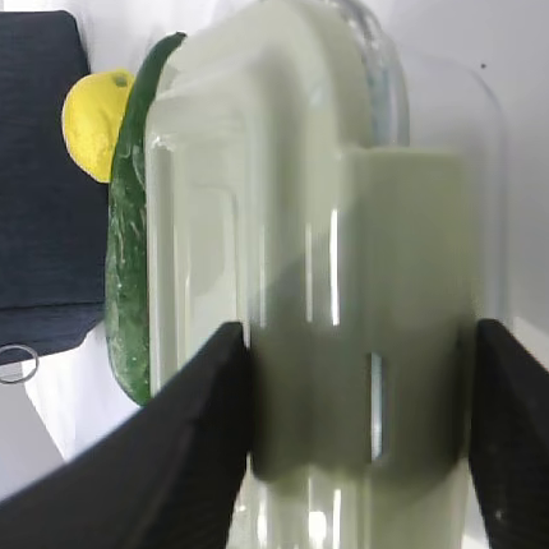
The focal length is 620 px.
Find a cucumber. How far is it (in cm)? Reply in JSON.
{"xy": [127, 275], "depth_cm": 27.4}
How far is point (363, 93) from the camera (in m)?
0.10
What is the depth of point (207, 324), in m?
0.14
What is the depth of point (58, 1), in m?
0.56
